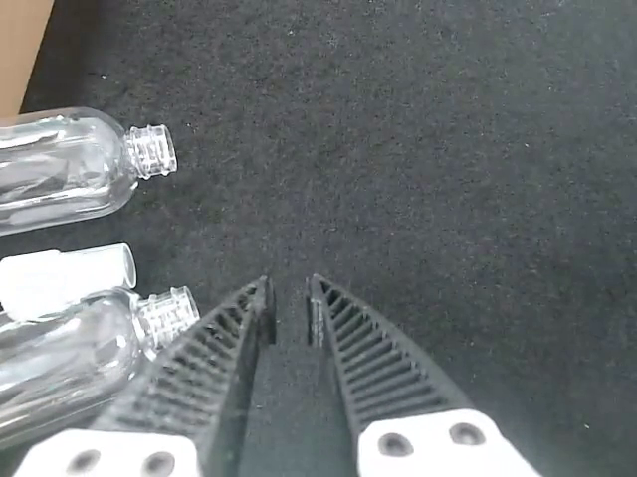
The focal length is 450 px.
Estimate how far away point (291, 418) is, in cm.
16.3
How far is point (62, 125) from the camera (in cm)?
16.2
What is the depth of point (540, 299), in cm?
18.3
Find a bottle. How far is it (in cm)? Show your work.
Location: (72, 166)
Opposite edges: (71, 108), (92, 218)
Apparent span = √((92 − 71)² + (218 − 108)²) = 112 px
True span ≈ 4.0 cm
Distance from the camera = focal length × true span / apparent span = 450 × 4.0 / 112 = 16.1 cm
